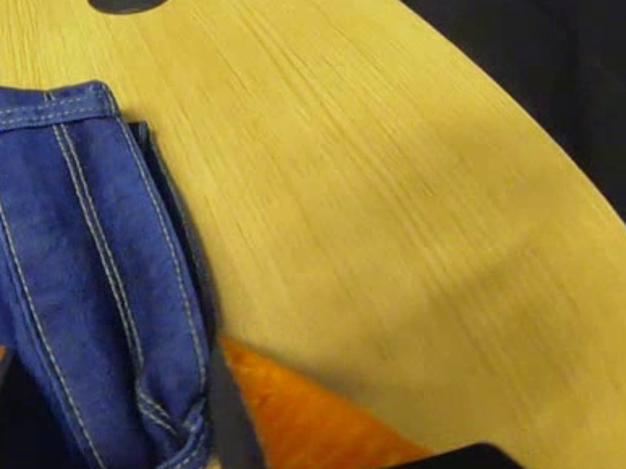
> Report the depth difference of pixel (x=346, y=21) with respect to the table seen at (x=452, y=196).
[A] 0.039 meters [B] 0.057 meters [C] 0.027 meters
B
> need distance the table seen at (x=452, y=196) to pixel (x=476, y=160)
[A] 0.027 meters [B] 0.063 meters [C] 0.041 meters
A
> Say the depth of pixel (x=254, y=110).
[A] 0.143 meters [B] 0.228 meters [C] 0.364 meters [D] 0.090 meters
B
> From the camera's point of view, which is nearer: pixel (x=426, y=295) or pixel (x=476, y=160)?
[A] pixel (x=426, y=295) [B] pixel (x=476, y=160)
A
